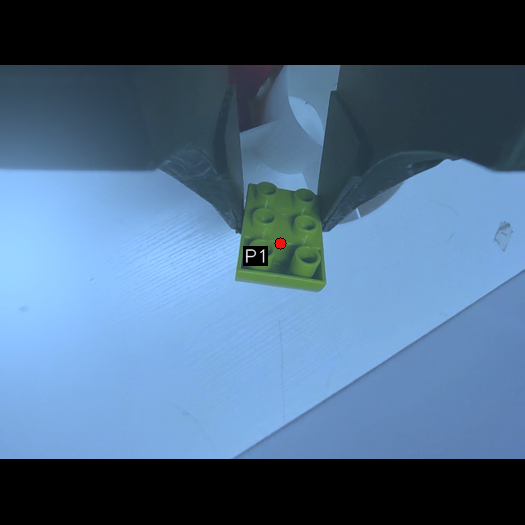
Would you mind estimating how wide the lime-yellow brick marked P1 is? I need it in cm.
3.2 centimeters

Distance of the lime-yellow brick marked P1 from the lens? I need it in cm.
12.5 centimeters

